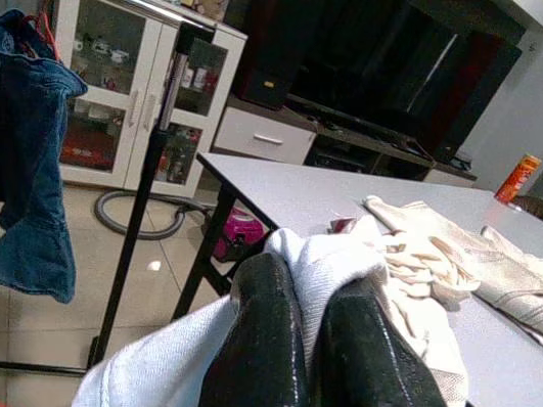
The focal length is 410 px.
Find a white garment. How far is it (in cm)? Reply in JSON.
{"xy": [135, 404], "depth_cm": 9.8}
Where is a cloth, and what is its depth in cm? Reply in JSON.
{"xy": [33, 87], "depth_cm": 58.8}
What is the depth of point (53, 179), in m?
0.64
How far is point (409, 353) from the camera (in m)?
0.07
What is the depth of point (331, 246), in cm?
8.7
